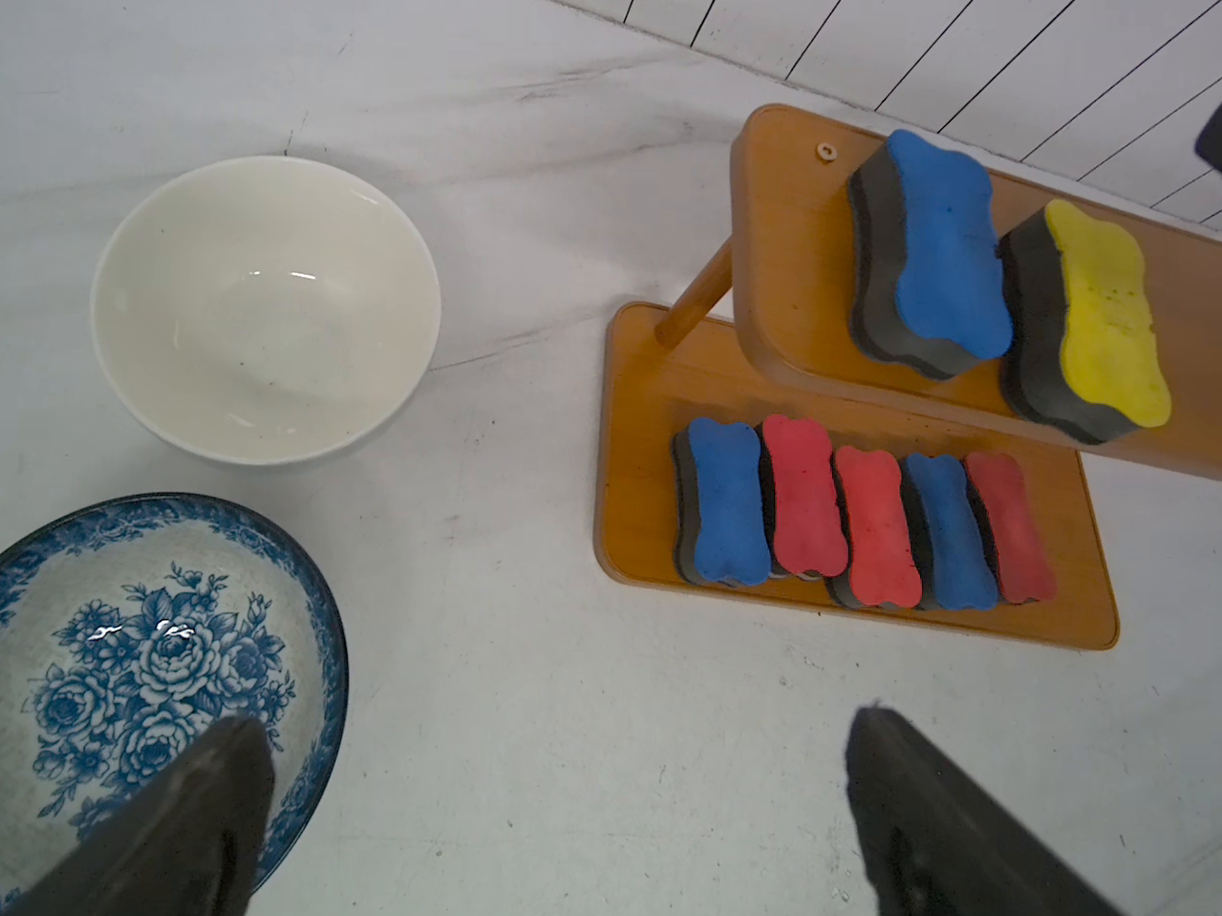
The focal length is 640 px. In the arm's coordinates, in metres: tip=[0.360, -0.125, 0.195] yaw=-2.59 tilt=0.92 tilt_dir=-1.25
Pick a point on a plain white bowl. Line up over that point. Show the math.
Plain white bowl: at (268, 308)
Where the gripper would land: (409, 703)
Offset right in the image: about -0.075 m
Offset up in the image: about 0.151 m
Image right, in the arm's axes = (cos(yaw), sin(yaw)) = (cos(-2.59), sin(-2.59)) = (-0.852, -0.524)
Image up, in the arm's axes = (-sin(yaw), cos(yaw)) = (0.524, -0.852)
Move = offset right * image right + offset up * image up = -0.075 * (-0.852, -0.524) + 0.151 * (0.524, -0.852) = (0.143, -0.089) m
New position = tip + move = (0.360, -0.125) + (0.143, -0.089) = (0.503, -0.214) m
Distance to move = sqrt(0.143^2 + (-0.089)^2) = 0.168 m
Already lined up (within 0.02 m)? 0.168 >= 0.02, so no
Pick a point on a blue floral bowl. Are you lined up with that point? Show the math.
Blue floral bowl: at (154, 619)
Where the gripper would land: (409, 703)
Offset right in the image: about -0.094 m
Offset up in the image: about 0.026 m
Image right, in the arm's axes = (cos(yaw), sin(yaw)) = (cos(-2.59), sin(-2.59)) = (-0.852, -0.524)
Image up, in the arm's axes = (-sin(yaw), cos(yaw)) = (0.524, -0.852)
Move = offset right * image right + offset up * image up = -0.094 * (-0.852, -0.524) + 0.026 * (0.524, -0.852) = (0.094, 0.027) m
New position = tip + move = (0.360, -0.125) + (0.094, 0.027) = (0.454, -0.098) m
Distance to move = sqrt(0.094^2 + 0.027^2) = 0.098 m
Lined up (within 0.02 m)? 0.098 >= 0.02, so no
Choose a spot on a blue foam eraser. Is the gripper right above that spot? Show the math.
Blue foam eraser: at (714, 448)
Where the gripper would land: (409, 703)
Offset right in the image: about 0.127 m
Offset up in the image: about 0.099 m
Image right, in the arm's axes = (cos(yaw), sin(yaw)) = (cos(-2.59), sin(-2.59)) = (-0.852, -0.524)
Image up, in the arm's axes = (-sin(yaw), cos(yaw)) = (0.524, -0.852)
Move = offset right * image right + offset up * image up = 0.127 * (-0.852, -0.524) + 0.099 * (0.524, -0.852) = (-0.056, -0.151) m
New position = tip + move = (0.360, -0.125) + (-0.056, -0.151) = (0.304, -0.276) m
Distance to move = sqrt((-0.056)^2 + (-0.151)^2) = 0.161 m
Lined up (within 0.02 m)? 0.161 >= 0.02, so no
